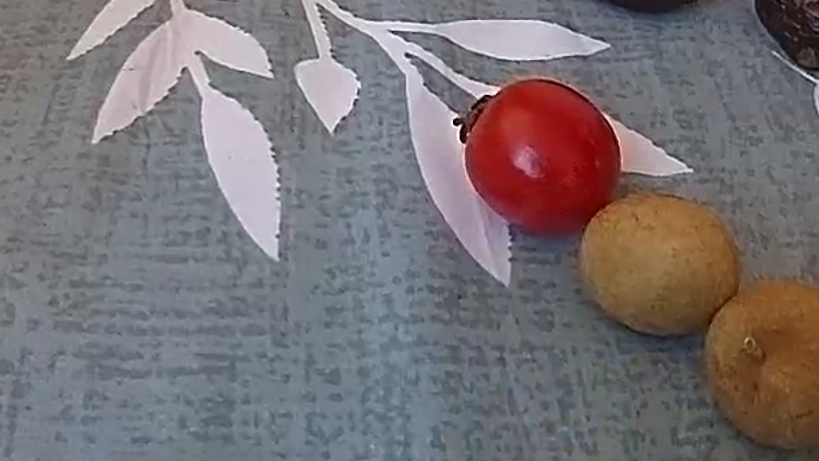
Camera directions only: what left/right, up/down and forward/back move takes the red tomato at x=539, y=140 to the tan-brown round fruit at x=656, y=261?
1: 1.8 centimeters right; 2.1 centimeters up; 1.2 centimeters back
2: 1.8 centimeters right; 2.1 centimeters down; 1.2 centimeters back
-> 2
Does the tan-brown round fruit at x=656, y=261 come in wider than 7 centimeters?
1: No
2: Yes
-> 1
